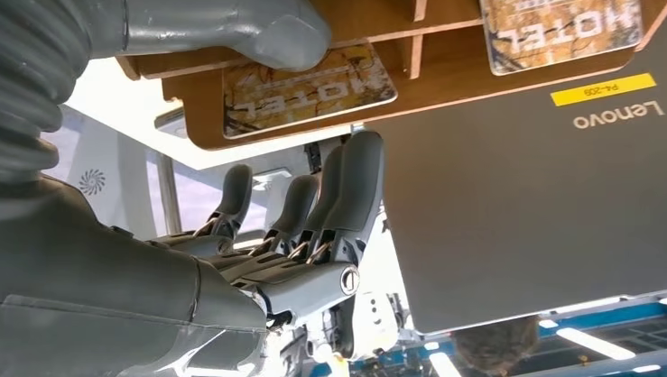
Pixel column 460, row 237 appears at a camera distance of 26 cm.
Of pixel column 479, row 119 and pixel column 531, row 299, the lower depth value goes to pixel column 531, row 299.
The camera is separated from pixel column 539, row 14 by 14 cm.
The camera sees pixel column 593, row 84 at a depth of 29 cm.
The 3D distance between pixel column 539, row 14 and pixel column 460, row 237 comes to 16 cm.
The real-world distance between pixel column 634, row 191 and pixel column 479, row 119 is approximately 11 cm.
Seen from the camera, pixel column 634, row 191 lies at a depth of 26 cm.
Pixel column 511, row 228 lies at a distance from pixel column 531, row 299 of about 5 cm.
